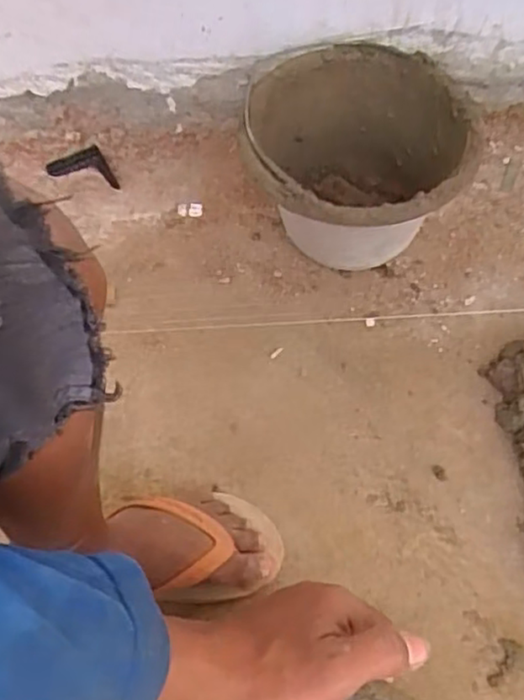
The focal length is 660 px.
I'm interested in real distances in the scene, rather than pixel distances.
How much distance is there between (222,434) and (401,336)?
0.234 m

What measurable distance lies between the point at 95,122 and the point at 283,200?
46.8 cm

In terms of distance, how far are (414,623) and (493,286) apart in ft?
1.325

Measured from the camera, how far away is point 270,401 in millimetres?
733

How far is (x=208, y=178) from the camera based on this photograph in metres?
0.933

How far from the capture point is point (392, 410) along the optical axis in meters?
0.720

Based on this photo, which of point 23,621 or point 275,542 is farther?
point 275,542

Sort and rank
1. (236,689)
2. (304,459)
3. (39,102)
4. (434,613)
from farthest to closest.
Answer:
(39,102) > (304,459) > (434,613) > (236,689)

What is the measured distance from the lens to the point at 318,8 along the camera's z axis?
2.628ft

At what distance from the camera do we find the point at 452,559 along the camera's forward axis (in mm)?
642

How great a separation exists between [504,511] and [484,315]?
0.717 ft

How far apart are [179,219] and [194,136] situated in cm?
17.5

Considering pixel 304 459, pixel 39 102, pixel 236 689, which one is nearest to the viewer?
pixel 236 689

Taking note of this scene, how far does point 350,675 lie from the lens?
0.318 meters

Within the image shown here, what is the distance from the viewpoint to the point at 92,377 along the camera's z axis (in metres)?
0.322

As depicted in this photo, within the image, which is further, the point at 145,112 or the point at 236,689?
the point at 145,112

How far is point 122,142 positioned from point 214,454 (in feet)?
1.753

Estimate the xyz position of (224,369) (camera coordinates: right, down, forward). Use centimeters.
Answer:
(-4.1, 2.2, 74.8)

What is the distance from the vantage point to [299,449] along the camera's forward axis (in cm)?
70.1

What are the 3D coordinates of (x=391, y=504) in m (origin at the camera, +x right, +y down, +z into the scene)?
(0.131, 0.155, 0.668)

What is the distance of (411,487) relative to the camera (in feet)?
2.215

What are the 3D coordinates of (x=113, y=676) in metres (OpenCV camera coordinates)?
(-0.064, 0.140, 0.289)

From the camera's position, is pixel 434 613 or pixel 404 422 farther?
pixel 404 422
